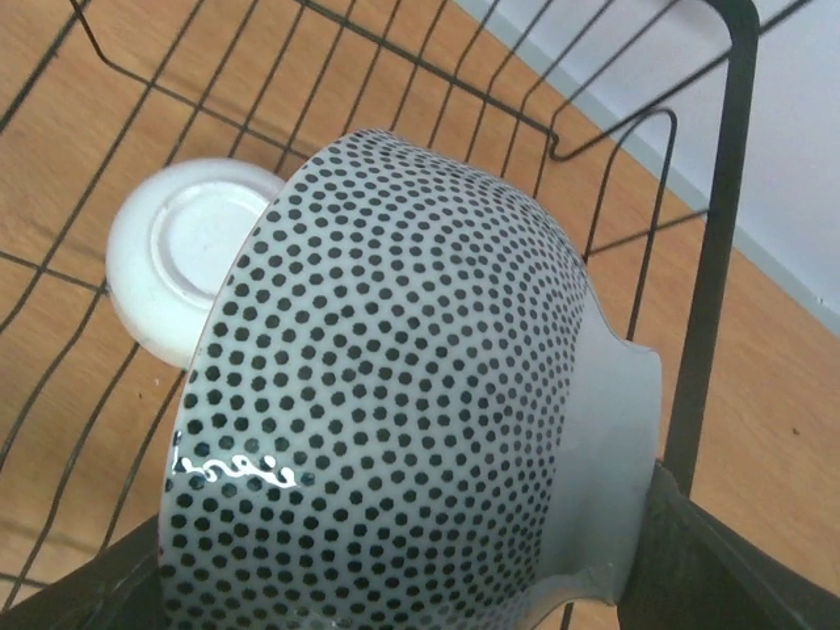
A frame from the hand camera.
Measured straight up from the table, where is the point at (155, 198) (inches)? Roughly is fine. Its height is 3 inches.
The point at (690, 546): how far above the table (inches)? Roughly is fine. It's 10 inches up.
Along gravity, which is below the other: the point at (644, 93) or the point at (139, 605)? It's the point at (644, 93).
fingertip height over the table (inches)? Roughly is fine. I'd estimate 8 inches.
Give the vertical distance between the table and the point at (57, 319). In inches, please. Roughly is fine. It's 0 inches up.
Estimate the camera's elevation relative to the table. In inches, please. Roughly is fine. The camera is at 12 inches.
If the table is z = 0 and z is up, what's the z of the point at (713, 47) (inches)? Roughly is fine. Its height is 4 inches.
